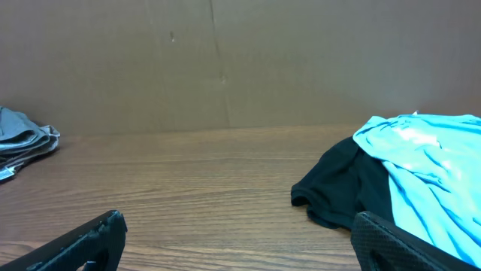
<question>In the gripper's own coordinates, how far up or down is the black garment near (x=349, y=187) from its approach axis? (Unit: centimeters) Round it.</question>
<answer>Down 15 cm.</answer>
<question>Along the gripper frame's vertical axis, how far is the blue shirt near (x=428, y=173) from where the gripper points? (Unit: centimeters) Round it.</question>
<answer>Down 12 cm.</answer>
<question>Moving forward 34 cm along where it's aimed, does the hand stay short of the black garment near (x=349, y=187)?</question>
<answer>No.</answer>
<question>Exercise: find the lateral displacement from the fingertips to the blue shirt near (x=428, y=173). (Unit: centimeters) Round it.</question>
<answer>Right 27 cm.</answer>
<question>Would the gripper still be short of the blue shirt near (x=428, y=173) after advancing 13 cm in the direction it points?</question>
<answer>Yes.</answer>
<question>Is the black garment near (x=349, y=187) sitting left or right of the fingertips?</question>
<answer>Right.</answer>
